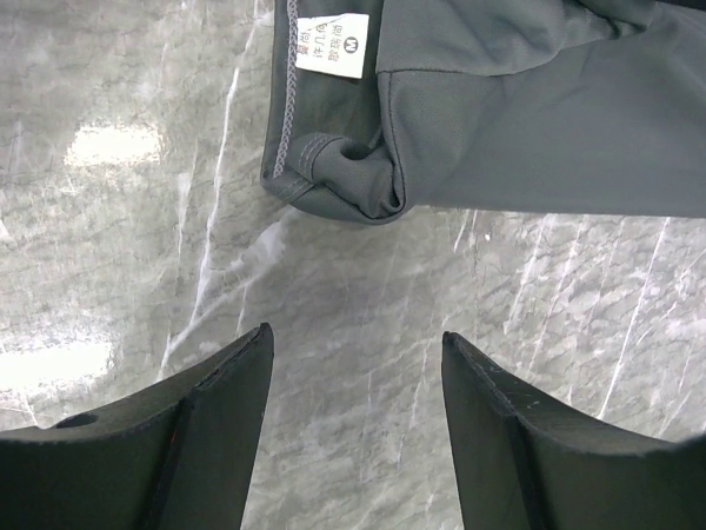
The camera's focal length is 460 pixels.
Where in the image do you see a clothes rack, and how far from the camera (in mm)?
no clothes rack in this image
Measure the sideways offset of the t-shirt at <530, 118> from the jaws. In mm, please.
91 to the right
